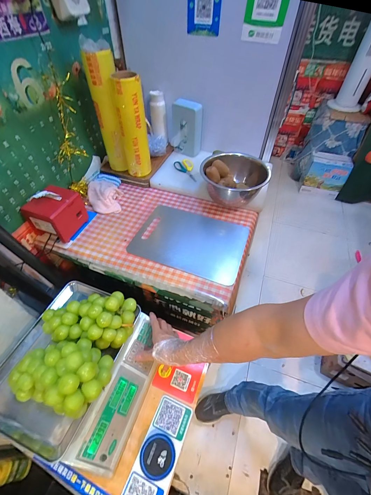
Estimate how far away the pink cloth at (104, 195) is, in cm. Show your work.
Endpoints: (87, 194), (122, 194)
Physical span ≈ 13.0 cm
Apparent span = 122 − 87 = 35 px
Focal length ≈ 230 px
Distance = focal length × physical span / apparent span = 230 × 13.0 / 35 = 85.4 cm
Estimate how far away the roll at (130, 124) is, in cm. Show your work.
Endpoints: (124, 70), (139, 177)
Physical span ≈ 35.7 cm
Apparent span = √((139 − 124)² + (177 − 70)²) = 108 px
Distance = focal length × physical span / apparent span = 230 × 35.7 / 108 = 76.0 cm
